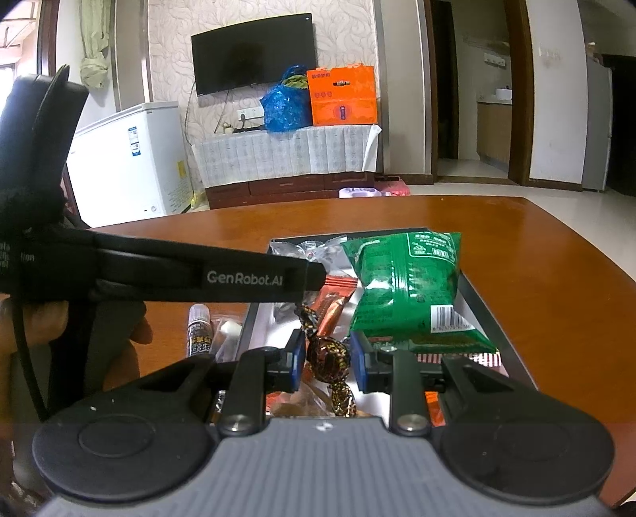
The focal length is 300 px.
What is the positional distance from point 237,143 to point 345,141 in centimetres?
70.2

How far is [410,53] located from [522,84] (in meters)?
1.102

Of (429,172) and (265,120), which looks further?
(429,172)

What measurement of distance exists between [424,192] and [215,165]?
148.8 centimetres

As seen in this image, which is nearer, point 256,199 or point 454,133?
point 256,199

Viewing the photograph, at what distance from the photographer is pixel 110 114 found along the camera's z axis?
1.817m

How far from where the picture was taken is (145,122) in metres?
1.415

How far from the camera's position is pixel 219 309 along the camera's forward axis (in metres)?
0.295

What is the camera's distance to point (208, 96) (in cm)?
190.5

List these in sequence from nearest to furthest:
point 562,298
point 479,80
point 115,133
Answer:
1. point 562,298
2. point 115,133
3. point 479,80

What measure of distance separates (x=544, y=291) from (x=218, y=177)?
6.531ft

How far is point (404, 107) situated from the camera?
1936 millimetres

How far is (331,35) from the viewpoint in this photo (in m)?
1.690

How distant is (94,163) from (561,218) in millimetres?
3289

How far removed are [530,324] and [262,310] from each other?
0.791ft

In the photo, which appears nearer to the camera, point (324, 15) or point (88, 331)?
point (88, 331)

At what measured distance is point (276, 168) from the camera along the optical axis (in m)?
1.839

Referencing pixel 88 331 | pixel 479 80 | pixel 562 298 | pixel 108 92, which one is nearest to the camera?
pixel 88 331

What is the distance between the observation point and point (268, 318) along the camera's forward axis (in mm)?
248

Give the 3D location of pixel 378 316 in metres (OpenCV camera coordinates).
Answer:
(0.033, 0.030, 0.176)

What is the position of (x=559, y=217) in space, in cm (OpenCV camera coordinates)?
(164.4, -35.0, 154.9)

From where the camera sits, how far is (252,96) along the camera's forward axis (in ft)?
6.345

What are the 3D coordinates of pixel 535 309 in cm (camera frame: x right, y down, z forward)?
(20.7, 4.1, 23.2)
